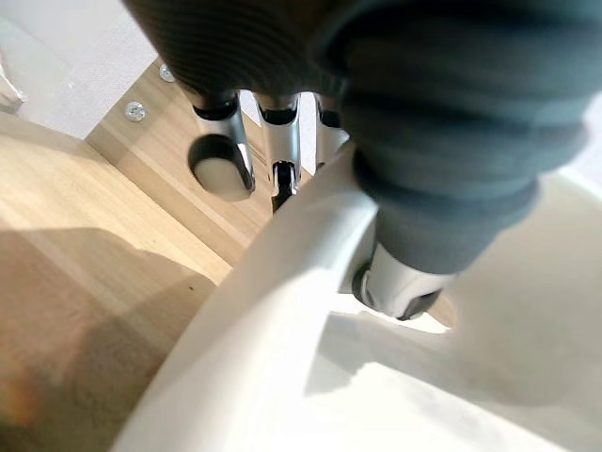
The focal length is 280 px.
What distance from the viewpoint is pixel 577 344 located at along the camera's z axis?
0.475 ft

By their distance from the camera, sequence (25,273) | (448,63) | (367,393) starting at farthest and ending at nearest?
(367,393) > (25,273) > (448,63)

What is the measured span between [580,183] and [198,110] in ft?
0.589

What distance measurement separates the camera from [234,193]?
0.105 meters

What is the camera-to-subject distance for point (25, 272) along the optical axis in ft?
0.207

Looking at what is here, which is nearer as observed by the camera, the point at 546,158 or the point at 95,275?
the point at 546,158

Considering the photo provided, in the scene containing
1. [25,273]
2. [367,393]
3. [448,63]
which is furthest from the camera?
[367,393]

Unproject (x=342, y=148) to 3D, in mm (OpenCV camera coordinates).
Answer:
(8, -21, 71)

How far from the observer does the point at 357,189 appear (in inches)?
2.39

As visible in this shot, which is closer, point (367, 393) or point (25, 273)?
point (25, 273)

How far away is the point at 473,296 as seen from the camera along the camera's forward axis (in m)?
0.159

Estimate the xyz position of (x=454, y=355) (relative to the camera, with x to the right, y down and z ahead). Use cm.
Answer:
(8.1, 6.8, 15.8)

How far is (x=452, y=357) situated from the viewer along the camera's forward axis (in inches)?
6.19

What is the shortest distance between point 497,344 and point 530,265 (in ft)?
0.153

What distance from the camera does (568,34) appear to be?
3.8cm

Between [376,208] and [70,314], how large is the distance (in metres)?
0.072

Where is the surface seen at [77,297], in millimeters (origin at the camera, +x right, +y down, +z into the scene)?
(-55, 15, 68)

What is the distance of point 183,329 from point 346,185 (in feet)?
0.211

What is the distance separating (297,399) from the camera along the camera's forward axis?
0.103 meters

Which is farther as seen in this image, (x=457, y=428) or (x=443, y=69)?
(x=457, y=428)

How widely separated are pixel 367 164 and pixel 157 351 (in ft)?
0.223

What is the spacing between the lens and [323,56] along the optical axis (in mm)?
54

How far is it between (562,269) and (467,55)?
0.505 ft
